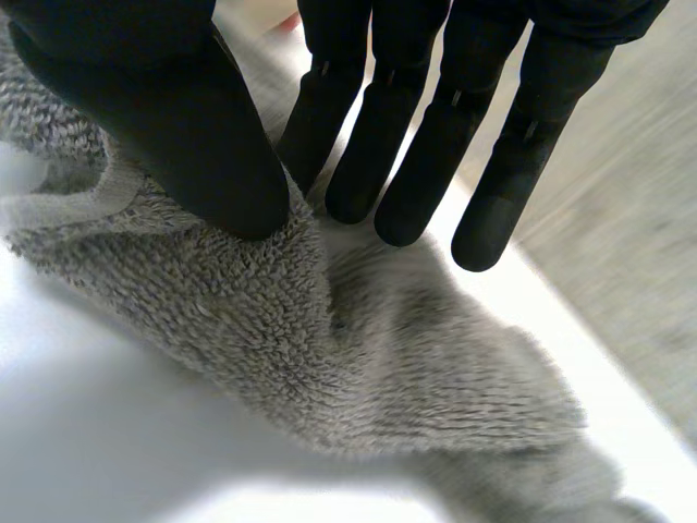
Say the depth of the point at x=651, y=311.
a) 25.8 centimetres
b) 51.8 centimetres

b

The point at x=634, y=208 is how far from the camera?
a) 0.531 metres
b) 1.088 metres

a

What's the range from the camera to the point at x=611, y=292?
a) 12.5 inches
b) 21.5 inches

b

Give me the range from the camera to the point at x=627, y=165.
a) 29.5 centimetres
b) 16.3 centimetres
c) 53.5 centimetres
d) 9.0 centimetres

c

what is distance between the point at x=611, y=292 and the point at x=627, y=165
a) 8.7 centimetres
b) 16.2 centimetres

b

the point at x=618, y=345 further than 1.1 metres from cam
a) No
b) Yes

a

